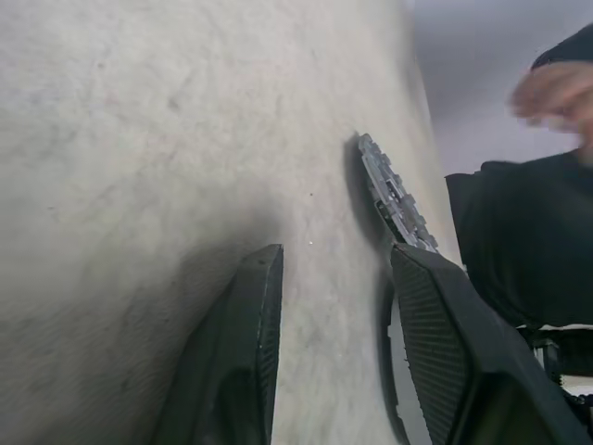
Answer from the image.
Operator: Estimate the camera's range to pixel (211, 266). A rough figure will do.
Robot: 9 cm.
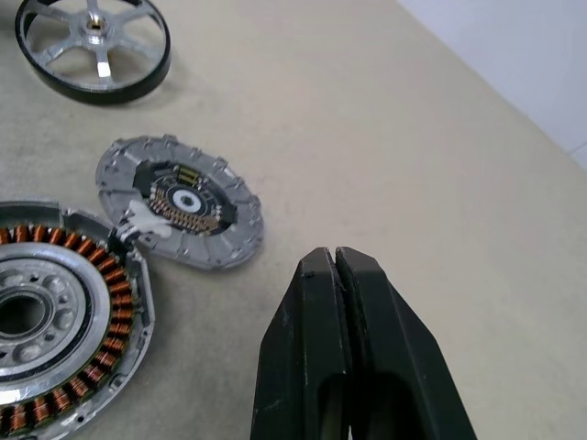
Operator: Estimate the camera's range to pixel (108, 321). A rough figure will do.
Robot: 14 cm.
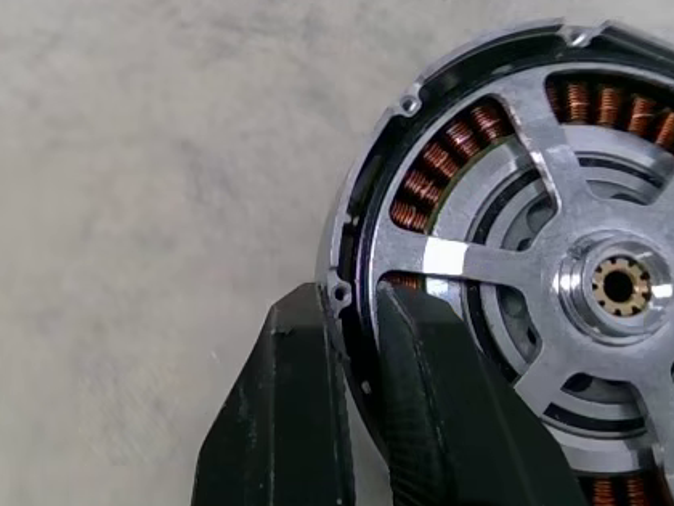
Operator: Estimate the camera's range to pixel (113, 362). A rough figure will do.
Robot: 13 cm.
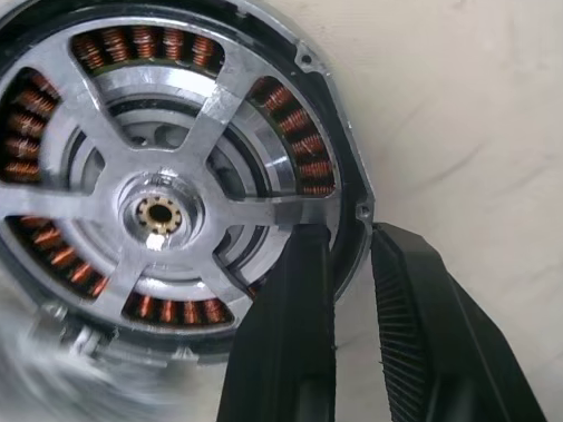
Operator: Estimate the camera's range to pixel (262, 17). A rough figure will do.
Robot: 9 cm.
